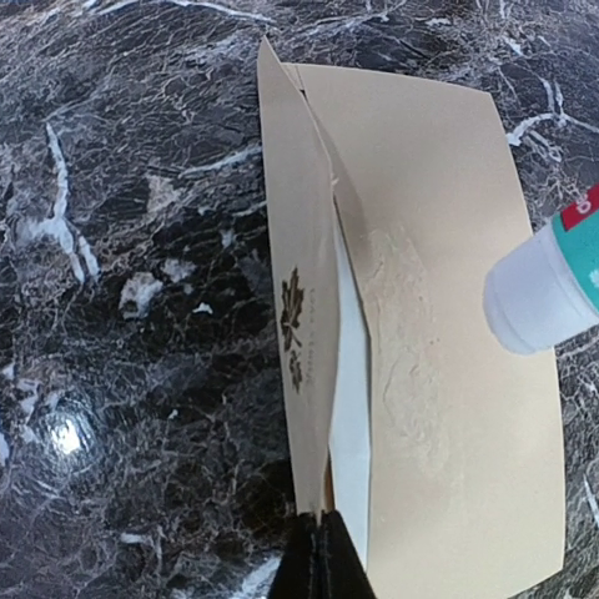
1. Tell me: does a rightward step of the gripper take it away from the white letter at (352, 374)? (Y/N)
N
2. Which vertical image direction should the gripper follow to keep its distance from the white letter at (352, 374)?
Down
